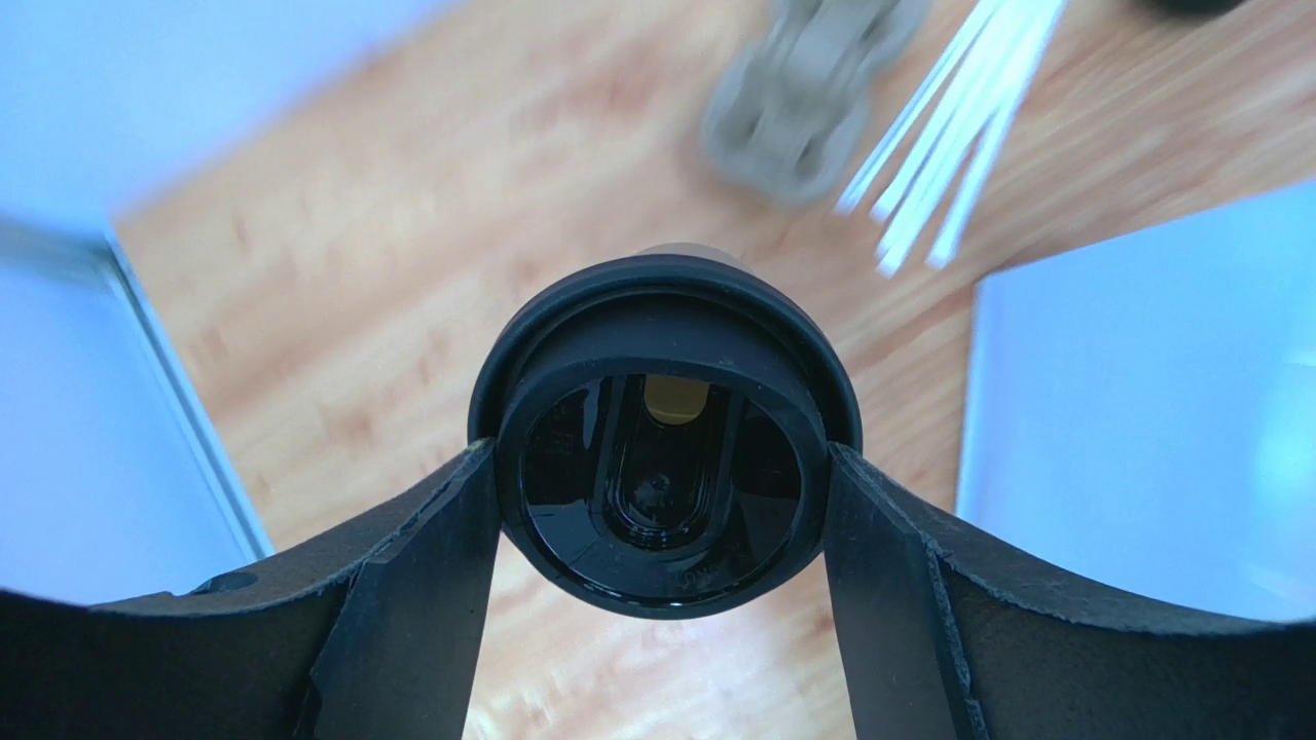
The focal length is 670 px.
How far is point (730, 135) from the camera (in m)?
0.493
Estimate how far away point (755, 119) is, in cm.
51.0
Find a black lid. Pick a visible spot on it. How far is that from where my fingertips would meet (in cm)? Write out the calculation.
Where the fingertips would meet: pixel (664, 461), depth ≈ 14.9 cm
Black lid: pixel (664, 463), depth ≈ 14.2 cm
Ahead = object depth − fingertip depth = 14.2 − 14.9 = -0.7 cm
Right of the fingertips ≈ 0.0 cm
Down from the fingertips ≈ -0.1 cm
Total distance = √(ahead² + right² + down²) = √((-0.7)² + 0.0² + (-0.1)²) = 0.7 cm
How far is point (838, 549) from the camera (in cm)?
13.1
